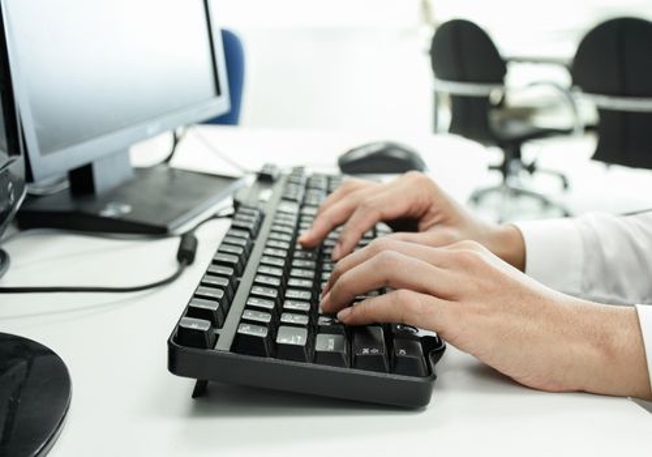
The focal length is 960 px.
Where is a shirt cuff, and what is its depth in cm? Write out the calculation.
Pixel: (553, 253)
Edges: (536, 221), (575, 294)
Size in the image = √((575 - 536)² + (294 - 221)²) = 83 px
True size ≈ 7.4 cm
Distance = focal length · true size / size in the image = 960 · 7.4 / 83 = 85.6 cm
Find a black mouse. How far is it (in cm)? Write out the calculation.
Pixel: (381, 159)
Edges: (338, 161), (421, 158)
Size in the image = √((421 - 338)² + (161 - 158)²) = 83 px
True size ≈ 9.7 cm
Distance = focal length · true size / size in the image = 960 · 9.7 / 83 = 112.2 cm
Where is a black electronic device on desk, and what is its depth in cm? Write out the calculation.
Pixel: (286, 312)
Edges: (213, 257), (427, 404)
Size in the image = √((427 - 213)² + (404 - 257)²) = 260 px
True size ≈ 18.6 cm
Distance = focal length · true size / size in the image = 960 · 18.6 / 260 = 68.7 cm
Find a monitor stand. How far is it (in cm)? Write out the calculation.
Pixel: (127, 197)
Edges: (20, 210), (241, 184)
Size in the image = √((241 - 20)² + (210 - 184)²) = 223 px
True size ≈ 22.5 cm
Distance = focal length · true size / size in the image = 960 · 22.5 / 223 = 96.9 cm
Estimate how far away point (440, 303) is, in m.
0.70
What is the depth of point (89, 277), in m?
0.82
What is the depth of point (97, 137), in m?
0.92
